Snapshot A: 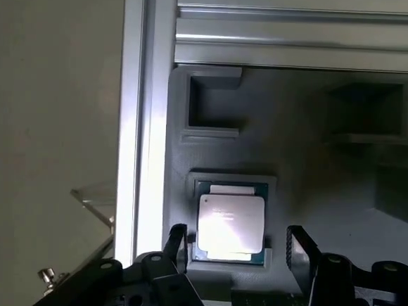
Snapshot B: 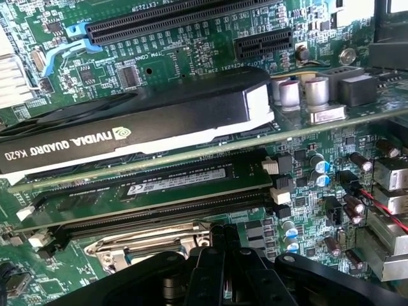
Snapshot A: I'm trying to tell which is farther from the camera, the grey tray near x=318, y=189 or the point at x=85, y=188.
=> the point at x=85, y=188
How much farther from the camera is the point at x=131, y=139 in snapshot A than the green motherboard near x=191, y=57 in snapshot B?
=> 7.1 centimeters
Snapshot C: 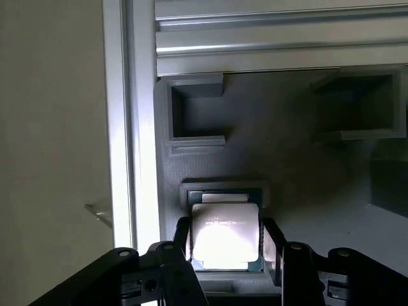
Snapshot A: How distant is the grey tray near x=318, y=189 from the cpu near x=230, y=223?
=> approximately 6.5 centimeters
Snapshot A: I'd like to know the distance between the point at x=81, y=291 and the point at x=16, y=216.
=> approximately 118.4 centimeters
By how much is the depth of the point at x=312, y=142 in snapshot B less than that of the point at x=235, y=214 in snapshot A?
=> 3.1 centimeters
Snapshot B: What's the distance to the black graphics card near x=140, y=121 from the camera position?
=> approximately 6.6 centimeters
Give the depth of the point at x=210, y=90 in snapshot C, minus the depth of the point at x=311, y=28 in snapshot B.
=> 3.1 centimeters
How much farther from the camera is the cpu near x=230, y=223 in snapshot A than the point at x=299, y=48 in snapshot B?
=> 5.3 centimeters
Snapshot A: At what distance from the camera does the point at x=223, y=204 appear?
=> approximately 17.6 centimeters
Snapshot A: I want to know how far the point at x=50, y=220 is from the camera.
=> approximately 103.1 centimeters
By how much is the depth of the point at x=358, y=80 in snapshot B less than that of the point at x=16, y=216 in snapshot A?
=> 97.1 centimeters
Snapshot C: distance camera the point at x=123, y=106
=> approximately 17.8 centimeters
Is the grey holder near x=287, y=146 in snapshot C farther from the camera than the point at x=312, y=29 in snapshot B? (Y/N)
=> Y
